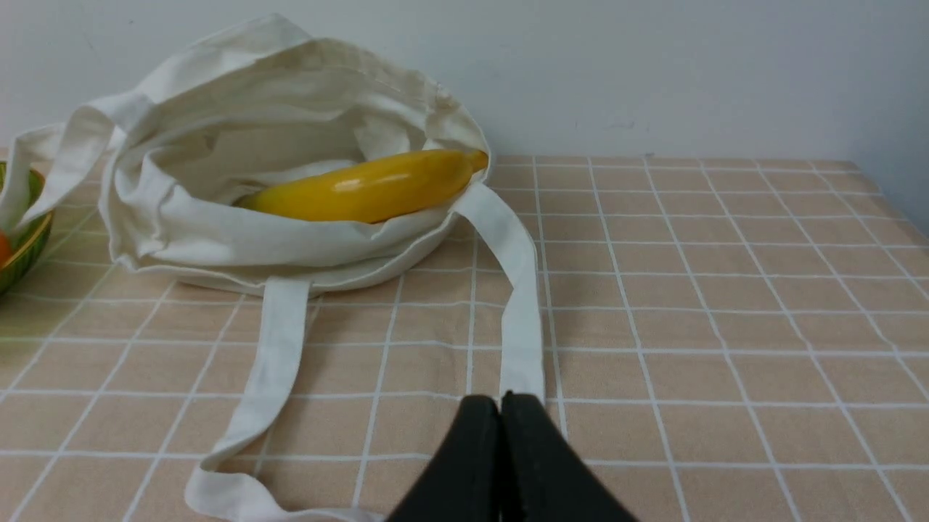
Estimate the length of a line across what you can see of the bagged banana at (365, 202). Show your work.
Physical size: about 3.9 cm
Edges: (356, 165), (371, 223)
Apparent size = sqrt((371 - 356)^2 + (223 - 165)^2) = 60 px
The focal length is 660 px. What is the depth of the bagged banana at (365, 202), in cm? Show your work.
Depth = focal length * physical size / apparent size = 660 * 3.9 / 60 = 42.9 cm
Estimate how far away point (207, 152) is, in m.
0.447
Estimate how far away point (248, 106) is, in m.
0.444
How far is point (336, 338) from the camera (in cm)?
38.9
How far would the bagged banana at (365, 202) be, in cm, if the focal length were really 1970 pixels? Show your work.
Depth = focal length * physical size / apparent size = 1970 * 3.9 / 60 = 128.1 cm
